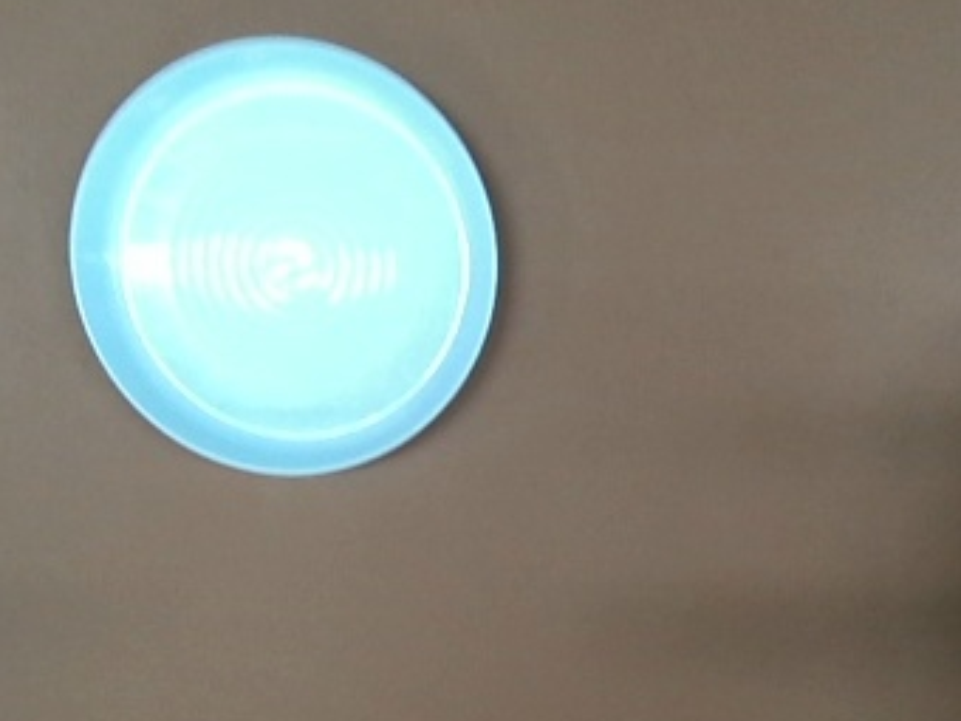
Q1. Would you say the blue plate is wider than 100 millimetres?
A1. Yes

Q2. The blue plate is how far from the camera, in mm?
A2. 489 millimetres

